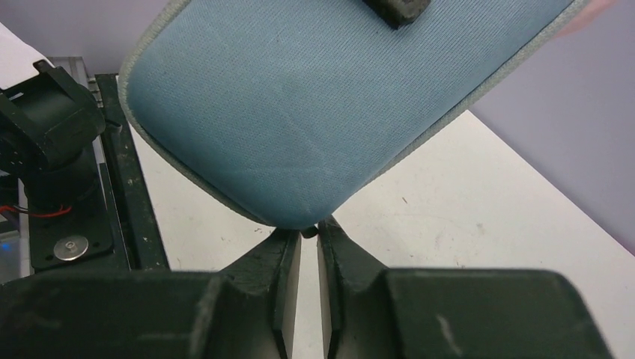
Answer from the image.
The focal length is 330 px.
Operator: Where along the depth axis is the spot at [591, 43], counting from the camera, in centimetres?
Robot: 55 cm
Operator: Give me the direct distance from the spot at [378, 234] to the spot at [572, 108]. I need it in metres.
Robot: 0.46 m
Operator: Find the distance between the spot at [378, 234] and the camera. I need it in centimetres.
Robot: 45 cm
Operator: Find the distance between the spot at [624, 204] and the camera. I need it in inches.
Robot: 22 in
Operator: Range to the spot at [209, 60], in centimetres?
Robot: 8 cm
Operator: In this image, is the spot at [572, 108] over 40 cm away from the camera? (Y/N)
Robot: Y
